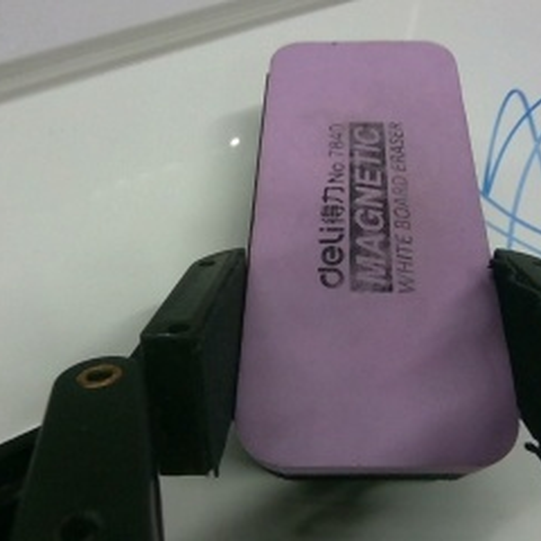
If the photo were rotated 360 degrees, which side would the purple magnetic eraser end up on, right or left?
right

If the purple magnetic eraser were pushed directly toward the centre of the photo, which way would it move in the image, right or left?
left

